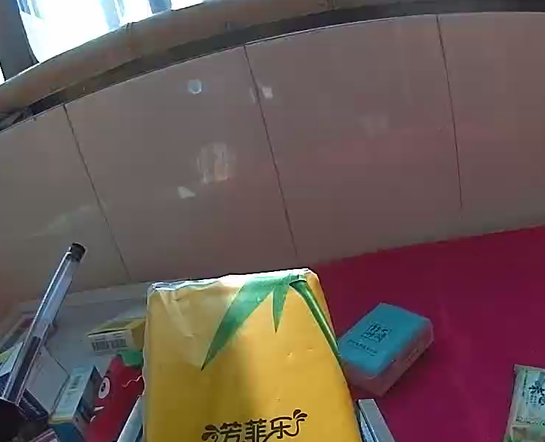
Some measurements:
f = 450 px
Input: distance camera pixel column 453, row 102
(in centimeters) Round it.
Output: 44
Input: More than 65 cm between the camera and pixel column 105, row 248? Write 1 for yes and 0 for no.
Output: 0
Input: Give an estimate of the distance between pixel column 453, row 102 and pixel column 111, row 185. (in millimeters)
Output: 375
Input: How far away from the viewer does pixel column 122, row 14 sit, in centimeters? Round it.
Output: 54
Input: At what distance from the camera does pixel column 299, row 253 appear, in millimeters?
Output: 504
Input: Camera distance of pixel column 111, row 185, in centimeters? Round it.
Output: 47
